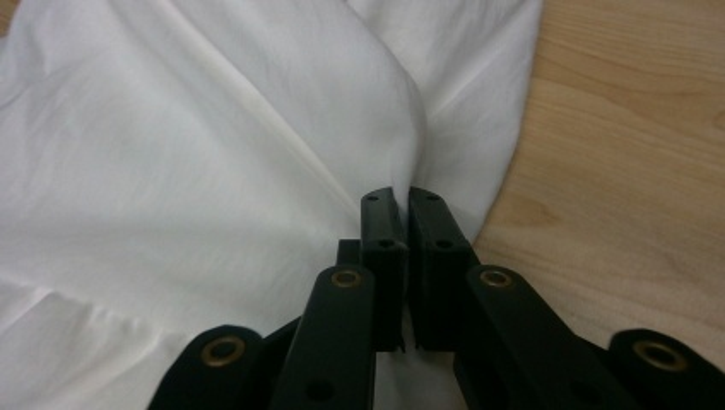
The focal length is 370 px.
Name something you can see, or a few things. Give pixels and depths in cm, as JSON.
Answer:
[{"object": "garment", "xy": [214, 154], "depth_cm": 14.5}]

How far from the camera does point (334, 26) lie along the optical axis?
0.153 meters

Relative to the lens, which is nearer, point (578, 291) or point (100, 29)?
point (578, 291)

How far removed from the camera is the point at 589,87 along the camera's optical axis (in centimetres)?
13.1

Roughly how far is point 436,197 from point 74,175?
0.522 ft

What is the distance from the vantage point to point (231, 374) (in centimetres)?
5.3

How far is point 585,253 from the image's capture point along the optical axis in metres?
0.107

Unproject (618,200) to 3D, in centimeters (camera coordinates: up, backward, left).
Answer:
(0.1, -11.2, -7.8)

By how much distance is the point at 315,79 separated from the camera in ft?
0.468

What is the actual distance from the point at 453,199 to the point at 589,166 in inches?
2.02

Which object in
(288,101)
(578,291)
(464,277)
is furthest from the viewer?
(288,101)

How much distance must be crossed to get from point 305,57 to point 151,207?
8.5cm

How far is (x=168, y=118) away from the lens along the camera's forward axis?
16.3 centimetres

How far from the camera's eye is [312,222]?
0.116 m

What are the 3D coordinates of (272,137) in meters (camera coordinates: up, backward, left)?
(0.025, -0.138, 0.033)

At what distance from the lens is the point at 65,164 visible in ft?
0.536

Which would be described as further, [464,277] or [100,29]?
[100,29]

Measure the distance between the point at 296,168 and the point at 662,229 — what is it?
0.372ft
